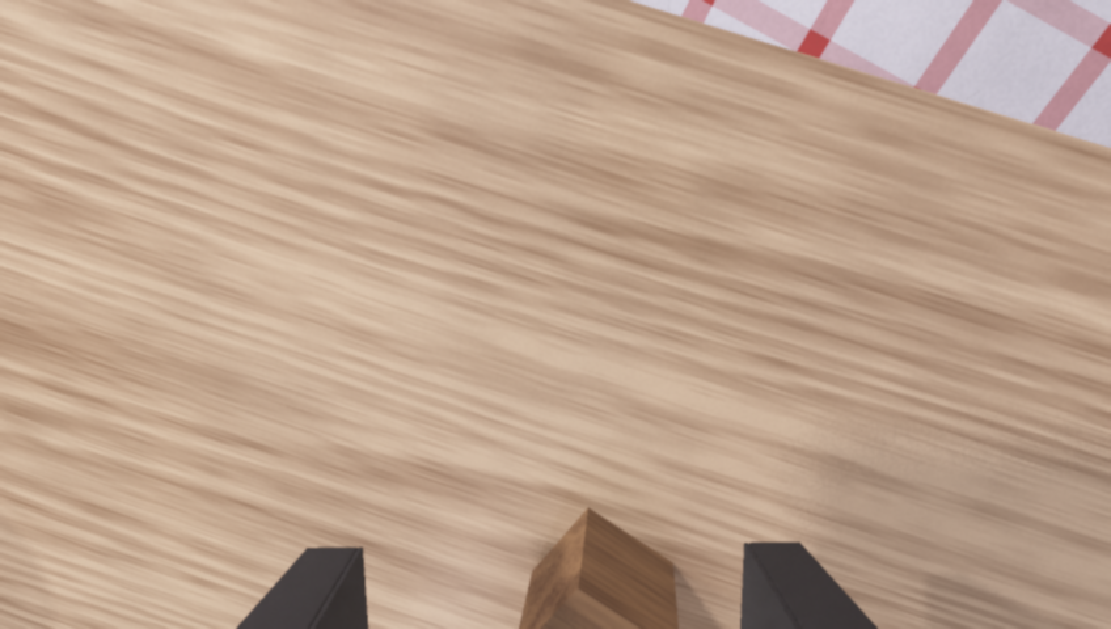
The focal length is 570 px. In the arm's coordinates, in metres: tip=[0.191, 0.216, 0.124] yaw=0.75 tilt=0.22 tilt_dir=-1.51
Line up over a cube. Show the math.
Cube: at (600, 582)
Going straight down, the gripper lands at: (582, 431)
Error right in the image ~ 0.006 m
Error up in the image ~ -0.026 m
Image right, in the arm's axes = (cos(yaw), sin(yaw)) = (cos(0.75), sin(0.75)) = (0.732, 0.682)
Image up, in the arm's axes = (-sin(yaw), cos(yaw)) = (-0.682, 0.732)
Move = error right * image right + error up * image up = 0.006 * (0.732, 0.682) + (-0.026) * (-0.682, 0.732) = (0.022, -0.015) m
Target = tip + move = (0.191, 0.216) + (0.022, -0.015) = (0.213, 0.201) m
Distance to move = sqrt(0.022**2 + (-0.015)**2) = 0.027 m
Lined up already (within 0.02 m)? 0.027 >= 0.02, so no
